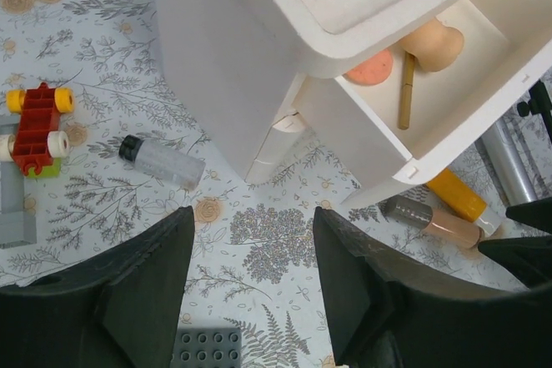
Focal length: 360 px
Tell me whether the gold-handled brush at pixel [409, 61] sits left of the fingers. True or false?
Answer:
false
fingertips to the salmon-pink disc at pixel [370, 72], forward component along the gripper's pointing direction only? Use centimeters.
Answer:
17.0 cm
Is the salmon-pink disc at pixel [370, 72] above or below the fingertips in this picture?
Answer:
above
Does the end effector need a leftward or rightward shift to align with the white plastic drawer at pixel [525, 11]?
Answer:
right
